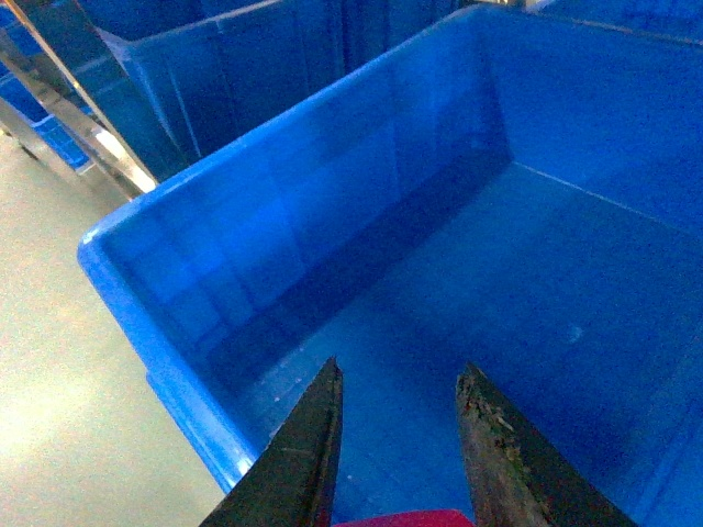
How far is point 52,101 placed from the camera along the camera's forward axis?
84.3cm

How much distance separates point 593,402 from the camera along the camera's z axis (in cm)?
32.6

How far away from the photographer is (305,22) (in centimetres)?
60.8

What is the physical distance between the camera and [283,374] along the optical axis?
14.48 inches

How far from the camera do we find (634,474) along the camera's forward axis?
290 mm

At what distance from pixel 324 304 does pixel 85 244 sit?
20.2cm

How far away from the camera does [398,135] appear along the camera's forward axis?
1.409 feet

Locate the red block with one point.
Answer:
(412, 518)

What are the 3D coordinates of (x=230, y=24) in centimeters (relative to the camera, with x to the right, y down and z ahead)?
(-15.5, -30.5, 52.8)

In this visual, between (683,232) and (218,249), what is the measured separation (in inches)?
16.68

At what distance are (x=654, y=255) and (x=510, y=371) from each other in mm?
185

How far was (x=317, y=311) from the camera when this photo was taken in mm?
406

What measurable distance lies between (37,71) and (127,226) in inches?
31.13

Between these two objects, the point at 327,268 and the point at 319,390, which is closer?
the point at 319,390

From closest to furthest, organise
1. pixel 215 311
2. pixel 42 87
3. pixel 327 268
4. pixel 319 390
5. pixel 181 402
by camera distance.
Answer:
pixel 319 390, pixel 181 402, pixel 215 311, pixel 327 268, pixel 42 87

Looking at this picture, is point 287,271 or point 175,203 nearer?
point 175,203

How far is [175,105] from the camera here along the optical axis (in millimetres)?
543

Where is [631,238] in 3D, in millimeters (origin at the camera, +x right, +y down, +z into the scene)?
(261, -35, 417)
